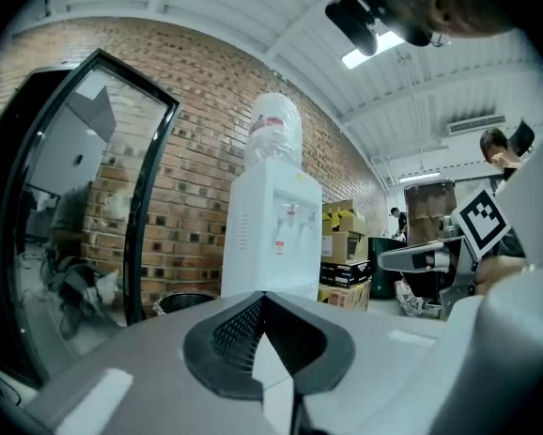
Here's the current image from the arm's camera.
**How much distance separates the camera from the spot at (262,327)? Measure in cm. Leave out the unit.**
9.5

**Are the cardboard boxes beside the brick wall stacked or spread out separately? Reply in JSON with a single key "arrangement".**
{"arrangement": "stacked"}

**Is the dispenser @ (271,236) or is the spot at (268,135) the farther one from the camera?**
spot at (268,135)

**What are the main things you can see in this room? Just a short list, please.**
Water dispenser, brick wall, cardboard boxes, black-framed glass panel, black-and-white square marker, ceiling lights, people

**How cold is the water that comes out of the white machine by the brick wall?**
The photo can't show how cold the water is.

